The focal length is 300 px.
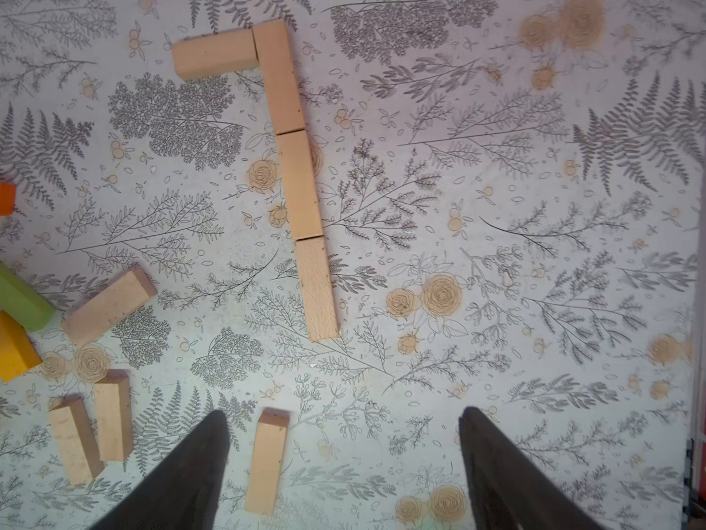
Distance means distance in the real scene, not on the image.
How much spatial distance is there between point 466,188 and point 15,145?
1.447 ft

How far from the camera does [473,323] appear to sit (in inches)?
11.82

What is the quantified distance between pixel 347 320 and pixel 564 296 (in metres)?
0.215

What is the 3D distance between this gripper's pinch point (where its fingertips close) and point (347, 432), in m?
0.242

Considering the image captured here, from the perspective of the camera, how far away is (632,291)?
0.300m

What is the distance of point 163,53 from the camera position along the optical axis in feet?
0.893

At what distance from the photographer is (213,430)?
0.282 feet

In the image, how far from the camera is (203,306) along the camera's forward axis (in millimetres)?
296

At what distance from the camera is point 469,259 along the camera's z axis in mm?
294

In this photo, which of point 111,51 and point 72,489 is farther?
point 72,489

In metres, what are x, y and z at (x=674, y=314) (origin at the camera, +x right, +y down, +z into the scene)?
(0.314, 0.045, 0.304)

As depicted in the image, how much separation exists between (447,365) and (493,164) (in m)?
0.188

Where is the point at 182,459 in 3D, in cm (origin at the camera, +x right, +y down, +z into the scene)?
(-4.2, 4.5, 7.2)

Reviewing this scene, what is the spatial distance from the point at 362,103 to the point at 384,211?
0.096m

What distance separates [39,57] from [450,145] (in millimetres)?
401

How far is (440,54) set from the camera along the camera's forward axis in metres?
0.276

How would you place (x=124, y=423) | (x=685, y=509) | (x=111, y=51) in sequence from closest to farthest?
(x=111, y=51), (x=124, y=423), (x=685, y=509)

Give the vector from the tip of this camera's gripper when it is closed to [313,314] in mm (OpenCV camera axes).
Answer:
(-36, -5, 186)

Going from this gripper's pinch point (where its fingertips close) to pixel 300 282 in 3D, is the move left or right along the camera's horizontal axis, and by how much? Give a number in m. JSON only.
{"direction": "left", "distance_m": 0.048}

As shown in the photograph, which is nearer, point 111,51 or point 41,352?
point 111,51

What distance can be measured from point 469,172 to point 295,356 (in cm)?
24.0

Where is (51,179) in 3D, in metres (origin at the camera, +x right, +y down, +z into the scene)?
(-0.299, -0.078, 0.281)

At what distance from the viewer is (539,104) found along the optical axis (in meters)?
0.283

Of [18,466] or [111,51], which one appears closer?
[111,51]

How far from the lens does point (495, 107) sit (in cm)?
28.2

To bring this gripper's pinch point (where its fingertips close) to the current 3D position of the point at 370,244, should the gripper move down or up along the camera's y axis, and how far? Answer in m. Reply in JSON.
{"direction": "up", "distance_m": 0.068}

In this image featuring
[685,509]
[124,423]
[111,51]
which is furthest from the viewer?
[685,509]
